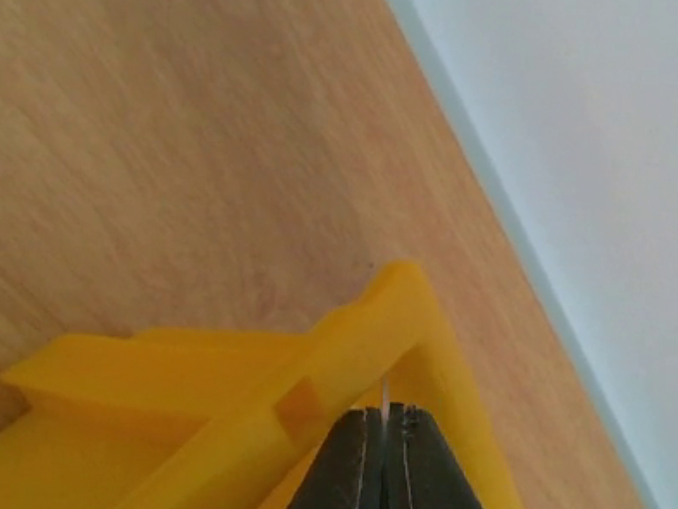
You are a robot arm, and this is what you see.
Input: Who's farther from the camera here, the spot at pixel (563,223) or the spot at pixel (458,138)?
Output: spot at pixel (563,223)
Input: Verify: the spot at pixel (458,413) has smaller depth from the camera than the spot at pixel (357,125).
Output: Yes.
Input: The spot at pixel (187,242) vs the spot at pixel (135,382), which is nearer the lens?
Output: spot at pixel (135,382)
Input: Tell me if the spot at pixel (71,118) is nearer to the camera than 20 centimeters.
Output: Yes.
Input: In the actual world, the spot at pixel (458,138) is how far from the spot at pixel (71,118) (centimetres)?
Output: 15.3
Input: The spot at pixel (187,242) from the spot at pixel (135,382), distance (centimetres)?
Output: 6.1
